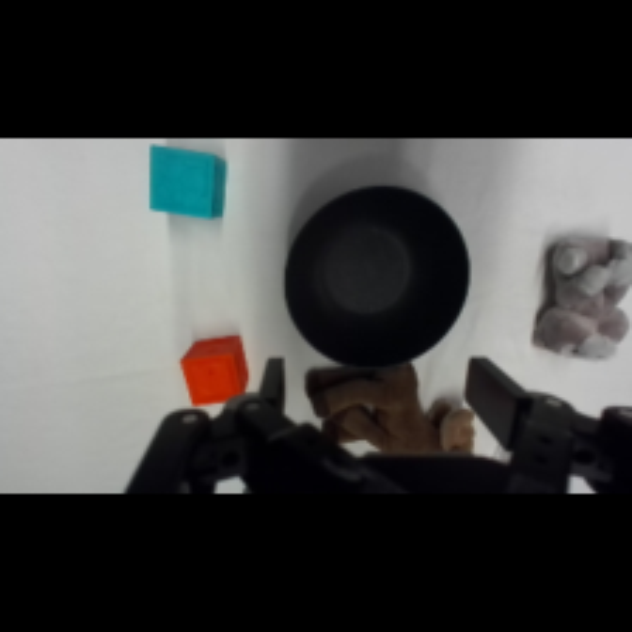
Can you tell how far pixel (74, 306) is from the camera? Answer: about 38.8 cm
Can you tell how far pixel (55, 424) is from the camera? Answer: about 43.2 cm
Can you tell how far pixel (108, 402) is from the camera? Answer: about 42.4 cm
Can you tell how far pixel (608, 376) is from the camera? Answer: about 42.9 cm
